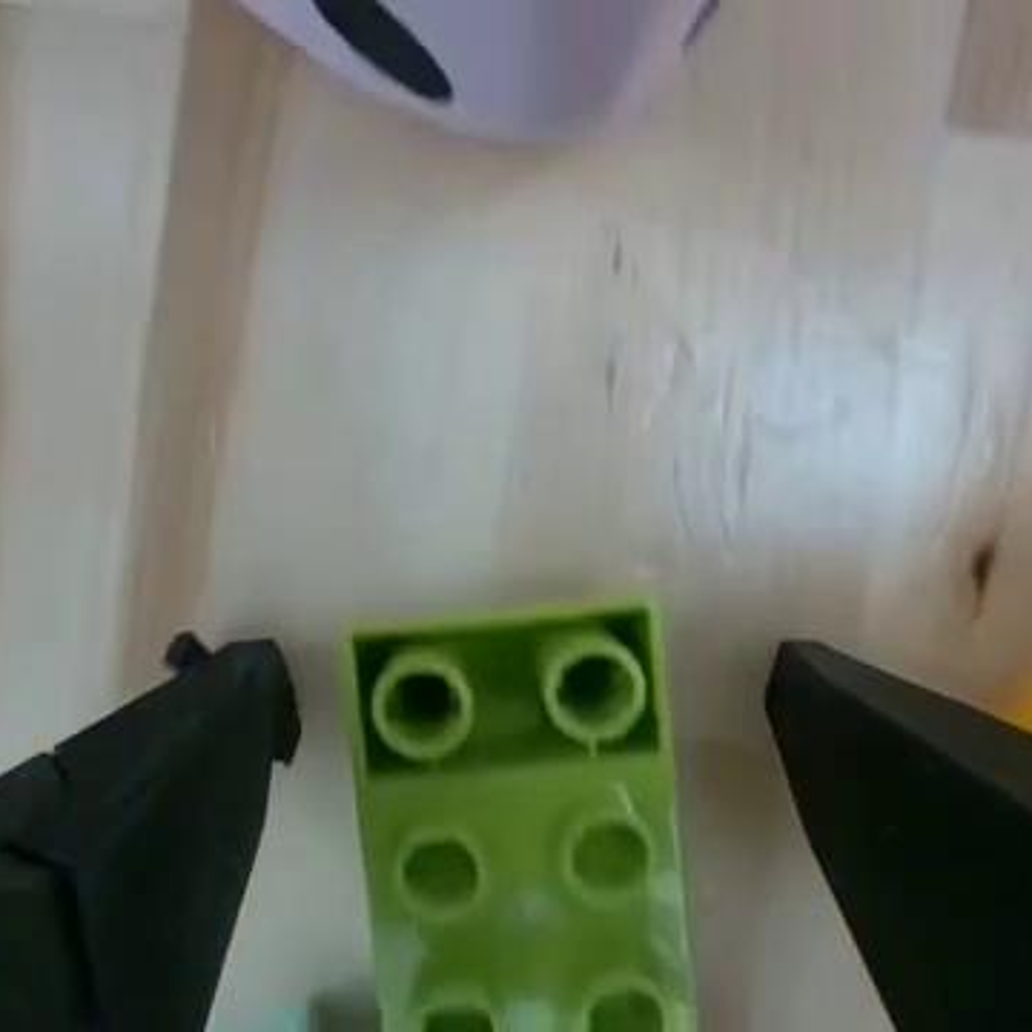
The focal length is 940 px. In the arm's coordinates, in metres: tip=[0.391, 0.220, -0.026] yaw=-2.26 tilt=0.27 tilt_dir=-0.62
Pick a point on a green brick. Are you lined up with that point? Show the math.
Green brick: at (514, 818)
Spot straight below the gripper: (535, 676)
Gap right in the image ≈ -0.003 m
Gap up in the image ≈ -0.007 m
Image right, in the arm's axes = (cos(yaw), sin(yaw)) = (cos(-2.26), sin(-2.26)) = (-0.636, -0.772)
Image up, in the arm's axes = (-sin(yaw), cos(yaw)) = (0.772, -0.636)
Move = gap right × image right + gap up × image up = -0.003 × (-0.636, -0.772) + (-0.007) × (0.772, -0.636) = (-0.003, 0.007) m
Target = tip + move = (0.391, 0.220) + (-0.003, 0.007) = (0.388, 0.227) m
Distance to move = √((-0.003)² + 0.007²) = 0.008 m
Lined up (within 0.02 m)? 0.008 < 0.02, so yes
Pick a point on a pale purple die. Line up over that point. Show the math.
Pale purple die: at (488, 53)
Spot straight below the gripper: (535, 676)
Gap right in the image ≈ -0.006 m
Gap up in the image ≈ 0.064 m
Image right, in the arm's axes = (cos(yaw), sin(yaw)) = (cos(-2.26), sin(-2.26)) = (-0.636, -0.772)
Image up, in the arm's axes = (-sin(yaw), cos(yaw)) = (0.772, -0.636)
Move = gap right × image right + gap up × image up = -0.006 × (-0.636, -0.772) + 0.064 × (0.772, -0.636) = (0.053, -0.036) m
Target = tip + move = (0.391, 0.220) + (0.053, -0.036) = (0.444, 0.184) m
Distance to move = √(0.053² + (-0.036)²) = 0.064 m
Lined up already (within 0.02 m)? 0.064 ≥ 0.02, so no
